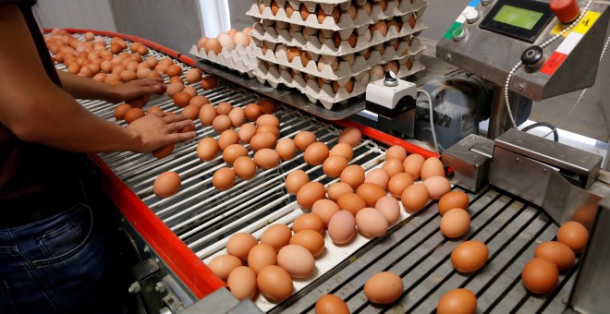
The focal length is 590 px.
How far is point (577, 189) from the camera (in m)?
0.89
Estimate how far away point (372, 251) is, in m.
0.93
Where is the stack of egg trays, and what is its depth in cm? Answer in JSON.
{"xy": [232, 58], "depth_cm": 144.4}
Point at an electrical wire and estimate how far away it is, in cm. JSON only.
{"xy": [431, 118], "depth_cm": 112.8}
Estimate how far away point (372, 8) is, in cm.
119.4
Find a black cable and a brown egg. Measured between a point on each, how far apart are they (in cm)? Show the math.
Black cable: at (542, 125), depth ≈ 108.5 cm
Brown egg: at (384, 287), depth ≈ 83.2 cm
Gap across the image ≈ 41.0 cm
Depth gap = 108.5 - 83.2 = 25.3 cm
Distance = sqrt(gap across the image^2 + depth gap^2) = sqrt(41.0^2 + 25.3^2) = 48.2 cm
